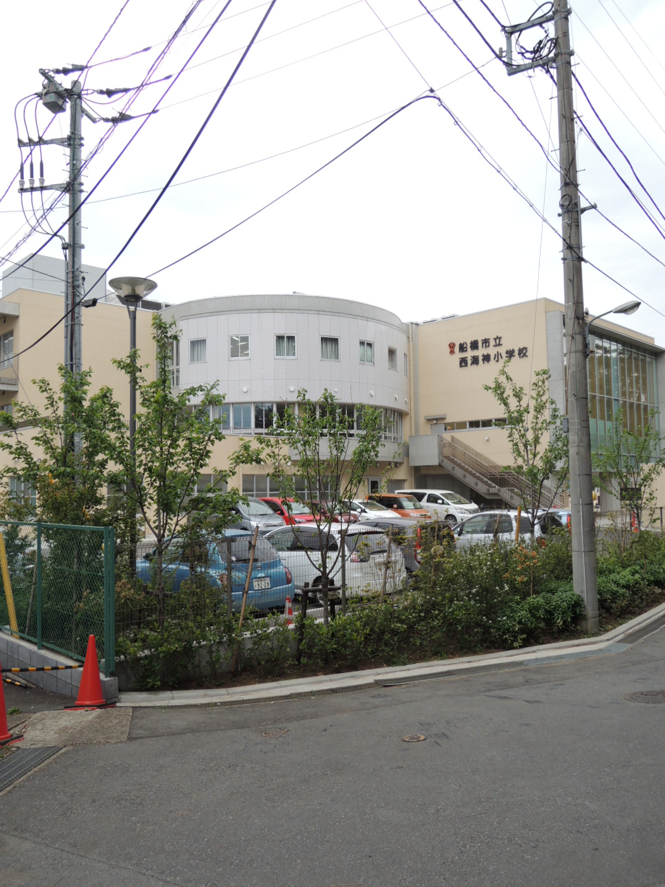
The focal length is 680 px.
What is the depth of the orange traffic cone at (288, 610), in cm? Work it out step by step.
Edge pixels: (288, 595), (289, 626)
Actual size: about 40.7 cm
Apparent size = sqrt((289 - 288)^2 + (626 - 595)^2) = 31 px
Distance from the camera = focal length * actual size / apparent size = 680 * 40.7 / 31 = 892.8 cm
